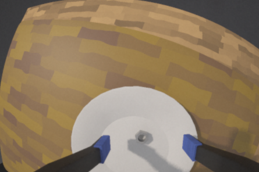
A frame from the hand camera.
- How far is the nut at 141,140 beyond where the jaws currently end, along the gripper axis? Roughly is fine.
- Approx. 3 centimeters.
